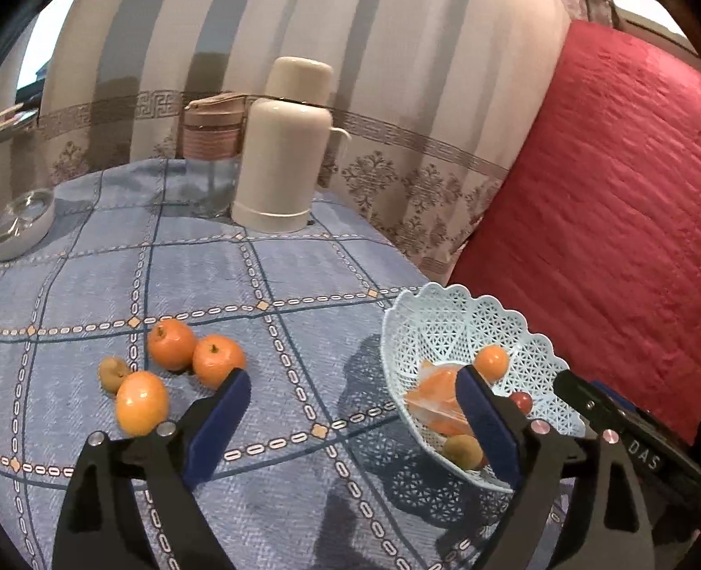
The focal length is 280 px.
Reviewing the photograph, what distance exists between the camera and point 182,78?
0.34 metres

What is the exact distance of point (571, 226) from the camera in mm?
734

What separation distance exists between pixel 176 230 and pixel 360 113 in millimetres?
462

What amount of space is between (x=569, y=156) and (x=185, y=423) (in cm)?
120.7

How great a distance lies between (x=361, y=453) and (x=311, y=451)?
0.04m

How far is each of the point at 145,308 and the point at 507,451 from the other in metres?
0.28

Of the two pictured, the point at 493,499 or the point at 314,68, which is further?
the point at 314,68

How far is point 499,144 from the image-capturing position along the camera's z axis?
2.629 ft

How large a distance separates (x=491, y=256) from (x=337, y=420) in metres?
1.01

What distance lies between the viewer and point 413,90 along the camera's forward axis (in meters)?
0.57

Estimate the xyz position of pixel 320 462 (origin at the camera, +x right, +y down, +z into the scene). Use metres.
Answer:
(-0.020, 0.116, 0.157)

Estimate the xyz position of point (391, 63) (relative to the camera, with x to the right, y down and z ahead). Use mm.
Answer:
(90, -488, 470)

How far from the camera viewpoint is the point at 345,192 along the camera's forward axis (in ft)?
2.12

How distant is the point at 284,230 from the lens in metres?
0.39

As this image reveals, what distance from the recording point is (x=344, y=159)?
60.9 centimetres

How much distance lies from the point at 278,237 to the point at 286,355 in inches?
7.61

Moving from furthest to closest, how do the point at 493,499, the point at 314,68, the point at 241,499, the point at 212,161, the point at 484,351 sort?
the point at 212,161 > the point at 314,68 > the point at 484,351 > the point at 493,499 > the point at 241,499

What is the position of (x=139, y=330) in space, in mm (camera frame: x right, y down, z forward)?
(-181, 38, 187)

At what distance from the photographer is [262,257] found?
0.31 m

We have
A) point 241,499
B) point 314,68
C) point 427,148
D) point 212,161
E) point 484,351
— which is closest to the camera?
point 241,499

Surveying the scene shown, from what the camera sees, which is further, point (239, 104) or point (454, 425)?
point (239, 104)

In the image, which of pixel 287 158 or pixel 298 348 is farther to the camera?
pixel 287 158

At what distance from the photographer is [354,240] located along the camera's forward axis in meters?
0.42
